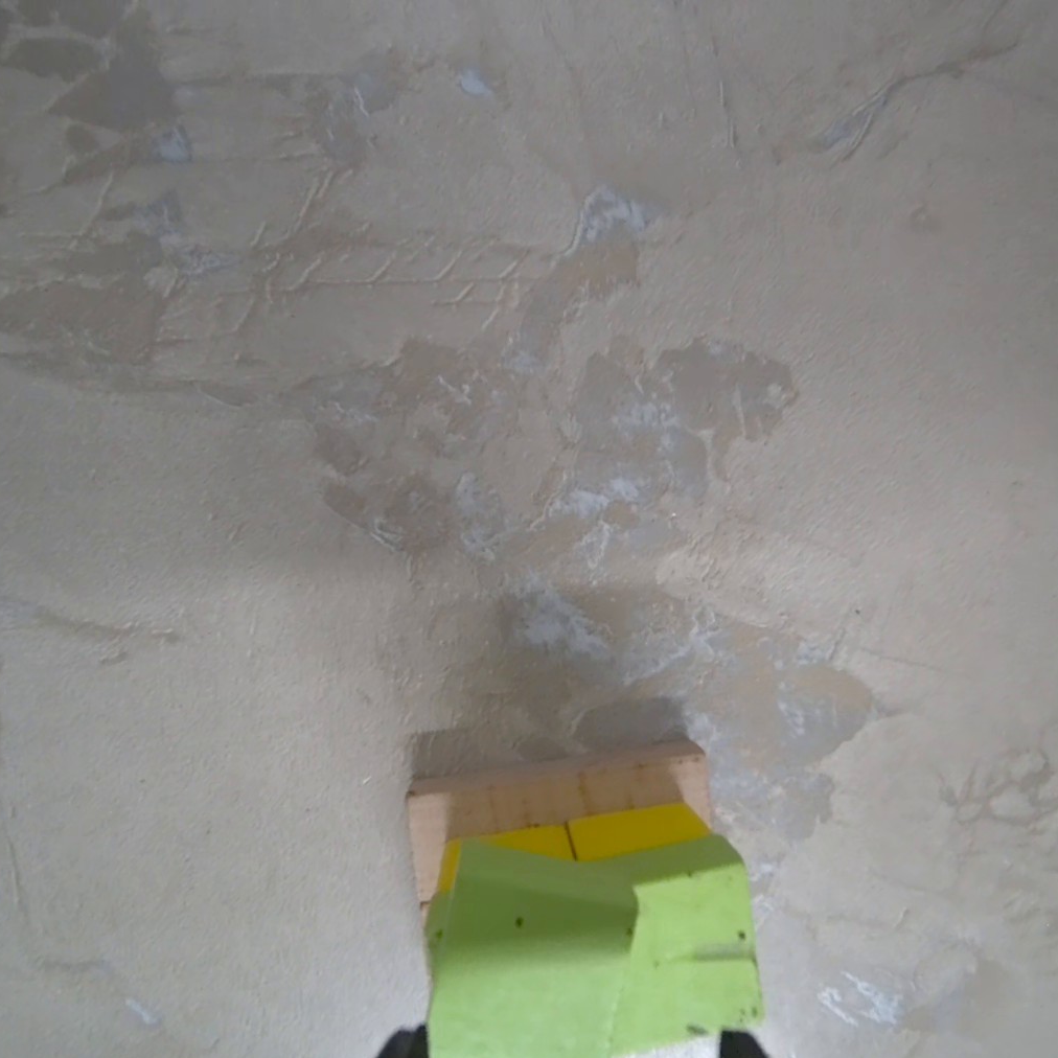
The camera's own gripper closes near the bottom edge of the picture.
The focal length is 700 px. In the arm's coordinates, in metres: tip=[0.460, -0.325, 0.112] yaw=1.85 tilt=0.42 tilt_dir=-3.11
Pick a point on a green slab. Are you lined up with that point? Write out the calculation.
Green slab: at (533, 929)
Going straight down, the gripper lands at: (556, 943)
Gap right in the picture ≈ -0.003 m
Gap up in the picture ≈ 0.000 m
Picture right, in the arm's axes = (cos(yaw), sin(yaw)) = (cos(1.85), sin(1.85)) = (-0.276, 0.961)
Picture up, in the arm's axes = (-sin(yaw), cos(yaw)) = (-0.961, -0.276)
Move = gap right · picture right + gap up · picture up = -0.003 · (-0.276, 0.961) + 0.000 · (-0.961, -0.276) = (0.001, -0.003) m
New position = tip + move = (0.460, -0.325) + (0.001, -0.003) = (0.461, -0.328) m
Distance to move = √(0.001² + (-0.003)²) = 0.003 m
Lined up (within 0.02 m)? 0.003 < 0.02, so yes
